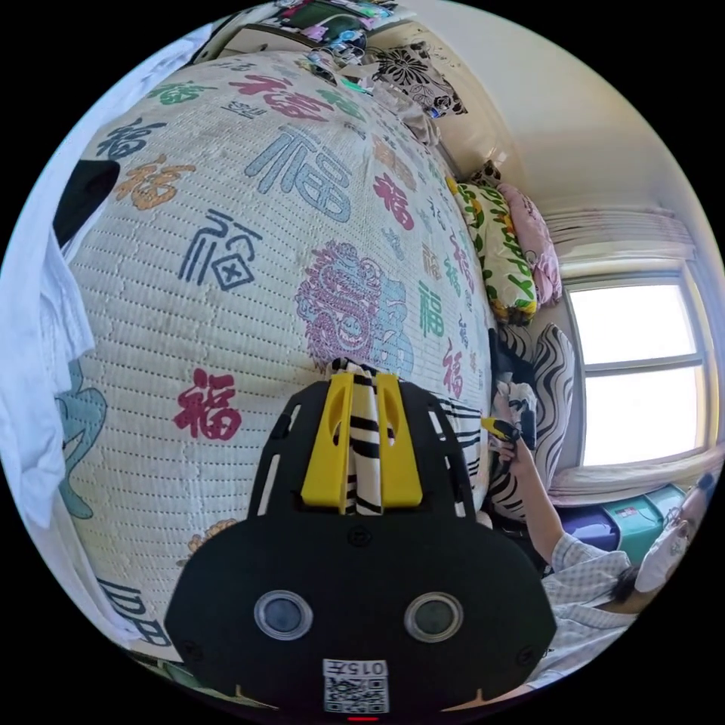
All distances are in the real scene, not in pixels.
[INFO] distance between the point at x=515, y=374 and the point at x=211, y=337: 97.7 centimetres.
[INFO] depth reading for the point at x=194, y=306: 10.4 centimetres.
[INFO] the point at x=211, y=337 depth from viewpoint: 11.3 centimetres.
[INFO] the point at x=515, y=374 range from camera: 76.7 centimetres.
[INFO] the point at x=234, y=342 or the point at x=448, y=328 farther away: The point at x=448, y=328.
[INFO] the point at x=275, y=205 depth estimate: 14.3 centimetres.
